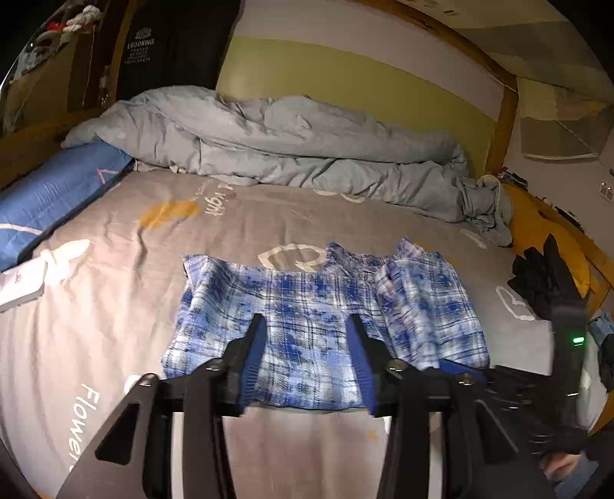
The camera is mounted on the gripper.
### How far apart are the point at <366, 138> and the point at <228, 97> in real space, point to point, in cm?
Around 63.2cm

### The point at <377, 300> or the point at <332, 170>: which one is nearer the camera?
The point at <377, 300>

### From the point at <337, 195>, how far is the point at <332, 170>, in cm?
Around 7.7cm

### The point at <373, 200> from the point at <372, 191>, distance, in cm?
Around 2.5cm

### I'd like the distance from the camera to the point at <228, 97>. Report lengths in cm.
Around 79.3cm

